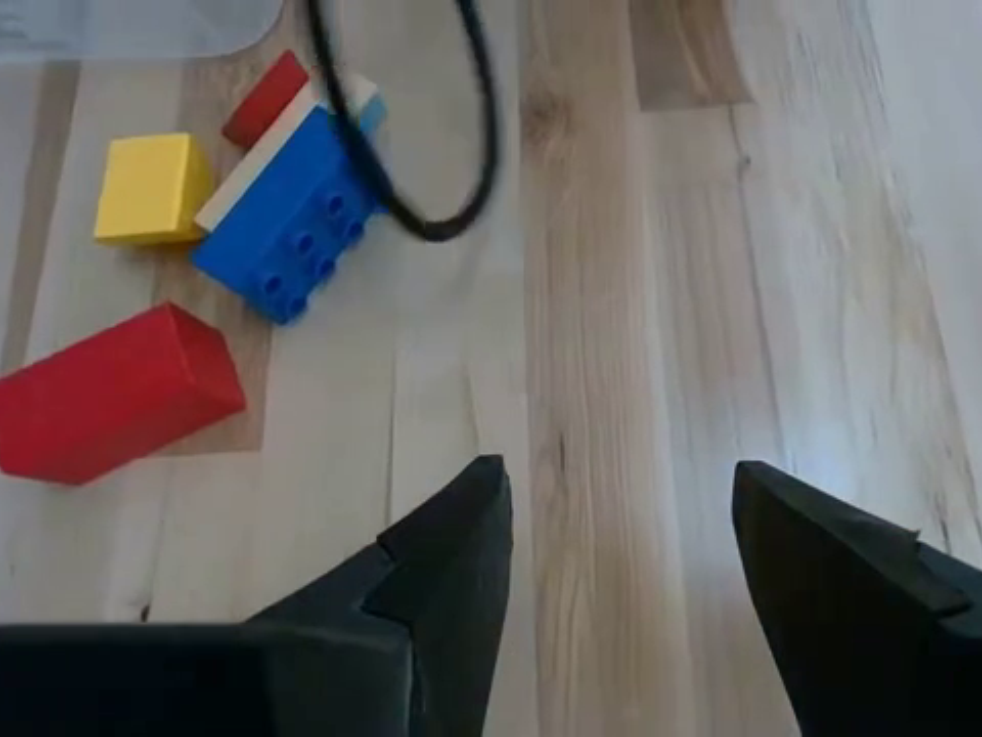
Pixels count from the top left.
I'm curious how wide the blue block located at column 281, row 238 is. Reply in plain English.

It measures about 0.034m.

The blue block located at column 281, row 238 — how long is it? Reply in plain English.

0.053m or so.

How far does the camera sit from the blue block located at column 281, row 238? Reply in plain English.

Estimated at 0.205m.

